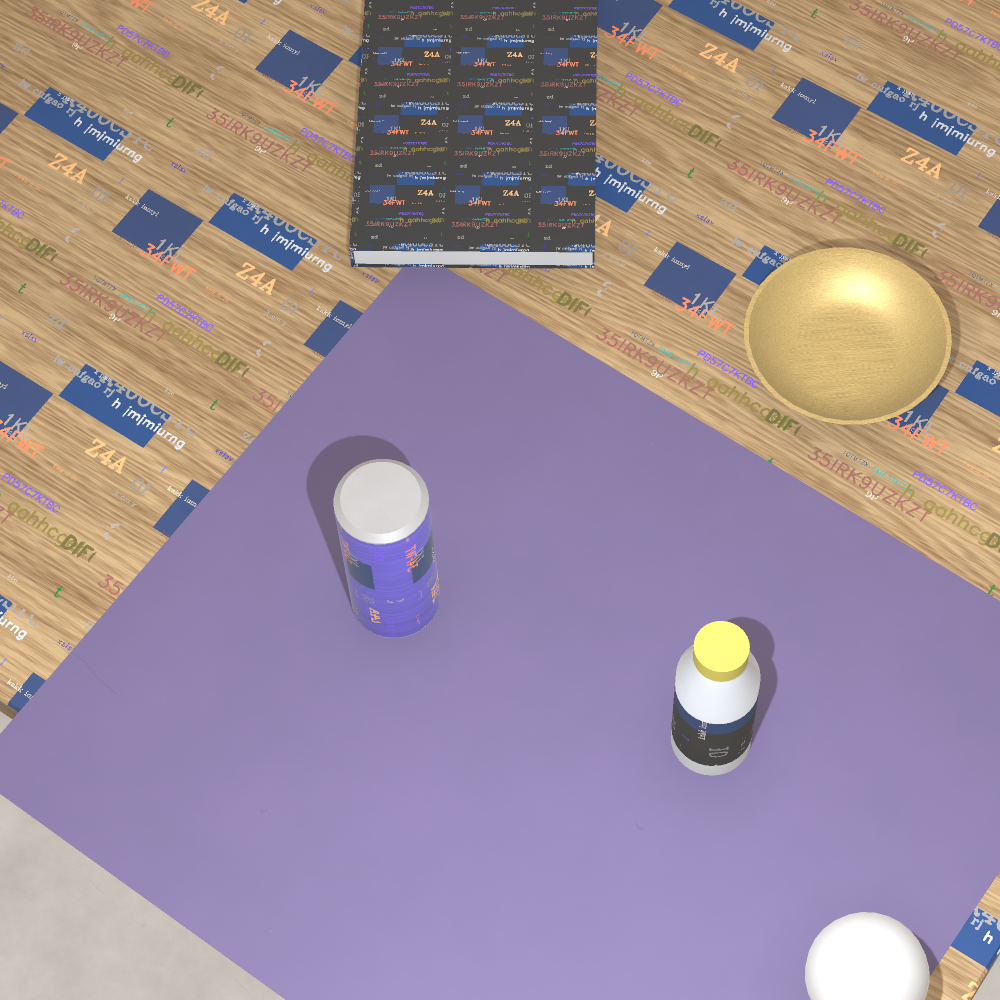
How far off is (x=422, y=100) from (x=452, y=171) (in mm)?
60

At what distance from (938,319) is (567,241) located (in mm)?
238

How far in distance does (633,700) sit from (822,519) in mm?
166

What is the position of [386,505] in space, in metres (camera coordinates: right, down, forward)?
(-0.063, 0.003, 1.410)

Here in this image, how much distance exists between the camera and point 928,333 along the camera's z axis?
158.8 cm

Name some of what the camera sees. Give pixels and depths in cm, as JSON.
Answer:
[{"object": "ball", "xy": [866, 961], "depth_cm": 135.3}, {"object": "bottle", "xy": [715, 700], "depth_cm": 138.7}]

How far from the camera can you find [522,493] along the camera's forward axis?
1.56m

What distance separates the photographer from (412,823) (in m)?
1.47

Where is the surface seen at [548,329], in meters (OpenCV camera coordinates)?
(0.031, -0.108, 1.616)

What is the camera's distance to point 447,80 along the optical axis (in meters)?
1.68

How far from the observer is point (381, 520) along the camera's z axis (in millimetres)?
1406

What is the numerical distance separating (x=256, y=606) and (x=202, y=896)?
0.18 meters

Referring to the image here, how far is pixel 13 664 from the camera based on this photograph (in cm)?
152.0

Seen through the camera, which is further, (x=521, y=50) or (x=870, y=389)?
(x=521, y=50)

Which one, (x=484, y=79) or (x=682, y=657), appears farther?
(x=484, y=79)

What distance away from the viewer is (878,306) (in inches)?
63.34

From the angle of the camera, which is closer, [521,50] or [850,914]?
[850,914]

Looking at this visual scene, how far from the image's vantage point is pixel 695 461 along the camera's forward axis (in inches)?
61.78
